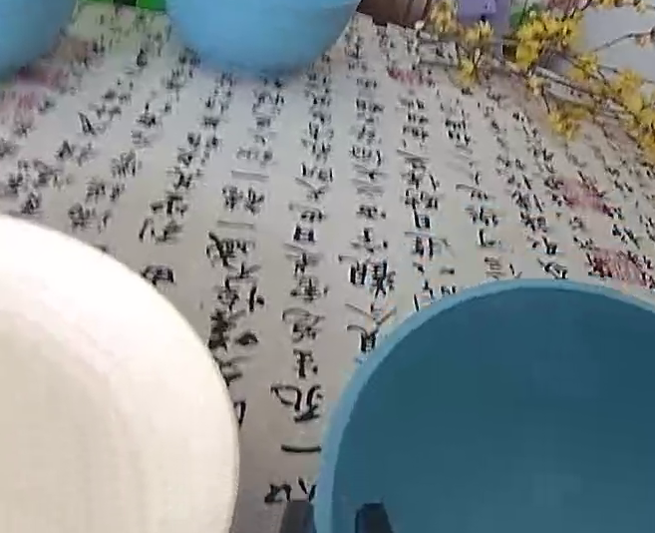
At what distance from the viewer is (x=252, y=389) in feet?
0.883

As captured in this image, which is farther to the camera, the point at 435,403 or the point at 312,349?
the point at 312,349

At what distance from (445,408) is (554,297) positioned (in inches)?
1.63

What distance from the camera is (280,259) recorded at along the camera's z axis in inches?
13.54

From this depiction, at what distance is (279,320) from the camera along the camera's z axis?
1.006ft

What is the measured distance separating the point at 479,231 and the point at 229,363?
0.195m

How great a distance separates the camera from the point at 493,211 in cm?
44.3

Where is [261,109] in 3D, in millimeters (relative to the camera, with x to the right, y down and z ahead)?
(-43, -104, 485)

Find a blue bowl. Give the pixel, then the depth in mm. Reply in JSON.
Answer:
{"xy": [569, 451], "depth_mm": 203}

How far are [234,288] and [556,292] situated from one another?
0.529 feet

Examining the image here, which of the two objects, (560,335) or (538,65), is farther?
(538,65)

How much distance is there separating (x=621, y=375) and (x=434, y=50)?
1.901 ft

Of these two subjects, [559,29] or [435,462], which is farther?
[559,29]

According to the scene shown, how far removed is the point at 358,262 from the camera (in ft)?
1.173

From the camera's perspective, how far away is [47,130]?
1.297ft

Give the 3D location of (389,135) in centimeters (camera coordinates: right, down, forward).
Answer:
(4.2, -8.9, 50.1)

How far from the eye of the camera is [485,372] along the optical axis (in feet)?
0.633

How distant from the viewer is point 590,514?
199 millimetres
